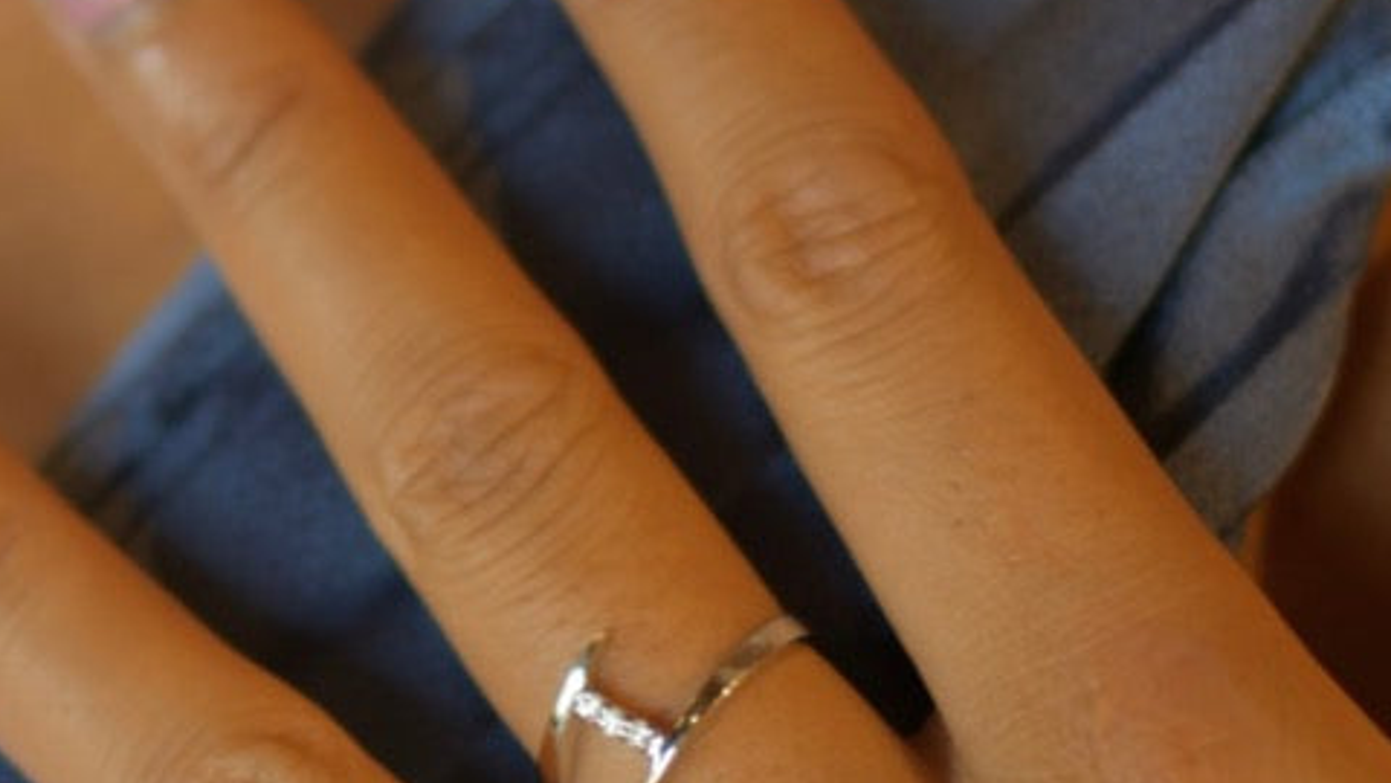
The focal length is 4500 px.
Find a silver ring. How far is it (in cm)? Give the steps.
Position in the image: (641, 723)
Edges: (543, 752), (809, 636)
Size in pixels = √((809 - 543)² + (752 - 636)²) = 290 px
True size ≈ 1.8 cm
Distance from the camera = focal length × true size / size in pixels = 4500 × 1.8 / 290 = 27.9 cm
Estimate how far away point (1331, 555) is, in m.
0.298
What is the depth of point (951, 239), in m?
0.275
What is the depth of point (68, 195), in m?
0.322
